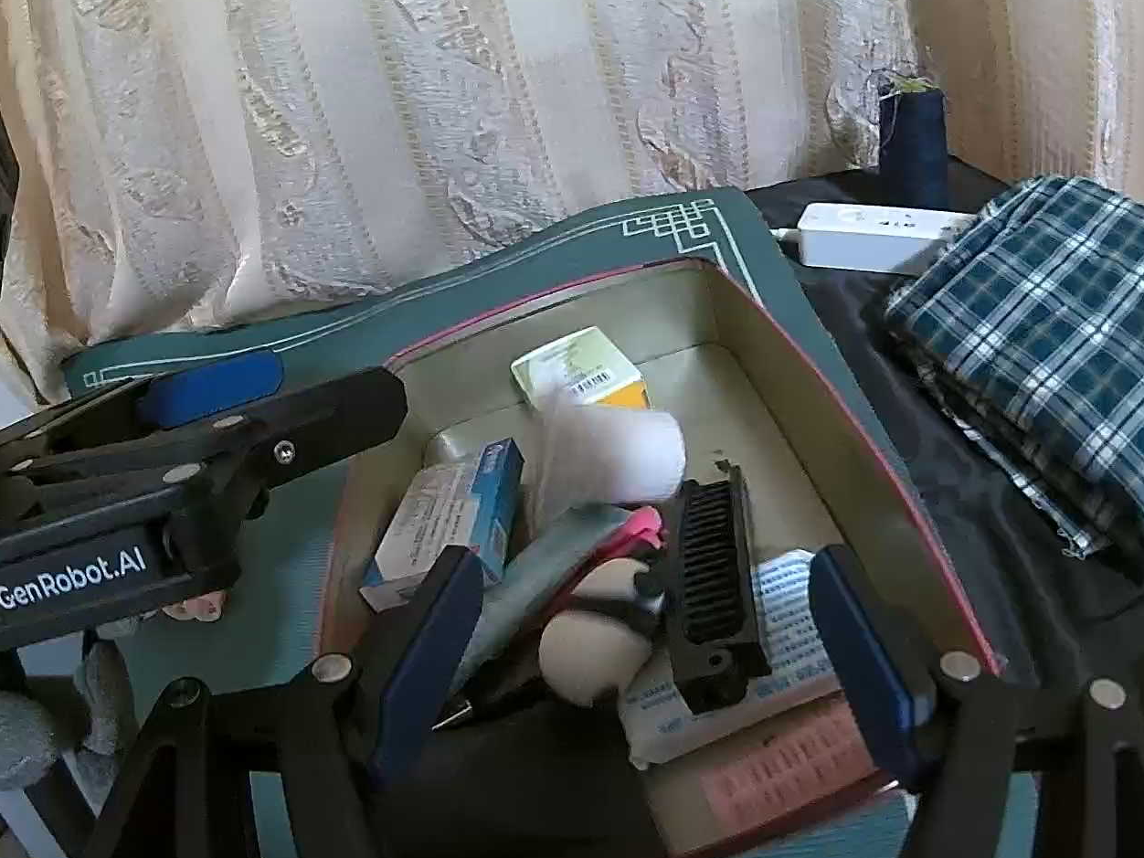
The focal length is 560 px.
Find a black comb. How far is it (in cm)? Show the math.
Pixel: (715, 587)
Edge pixels: (665, 594), (754, 582)
Size in the image = sqrt((754 - 665)^2 + (594 - 582)^2) = 90 px
True size ≈ 2.7 cm
Depth = focal length * true size / size in the image = 560 * 2.7 / 90 = 16.8 cm
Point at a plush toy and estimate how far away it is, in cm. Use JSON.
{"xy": [592, 645], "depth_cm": 14.7}
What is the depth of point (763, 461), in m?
0.235
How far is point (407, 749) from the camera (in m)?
0.068
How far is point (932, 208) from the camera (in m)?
0.359
